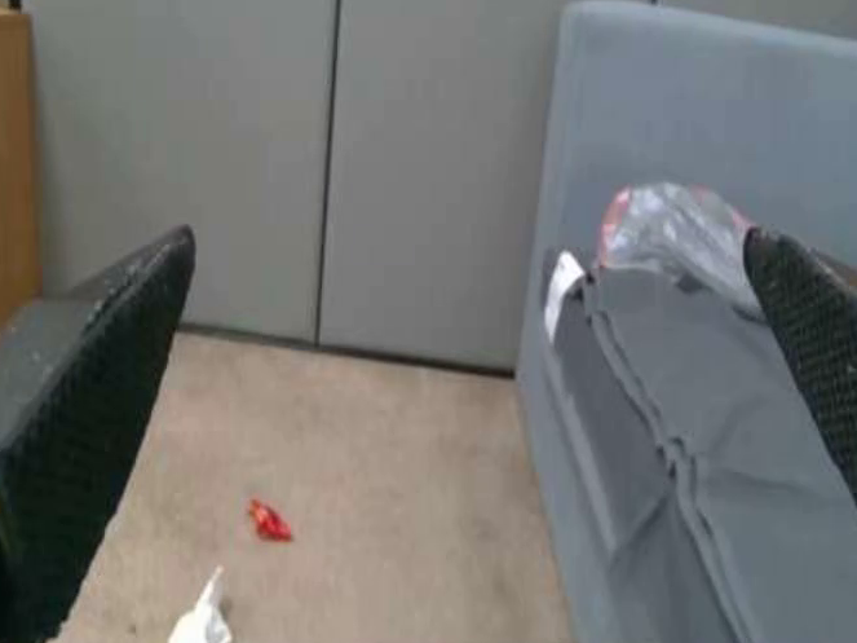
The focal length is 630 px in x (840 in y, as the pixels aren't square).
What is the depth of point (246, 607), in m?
0.750
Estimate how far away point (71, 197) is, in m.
1.259
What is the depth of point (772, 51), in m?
1.029
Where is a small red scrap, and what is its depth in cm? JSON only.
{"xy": [270, 527], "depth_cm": 85.7}
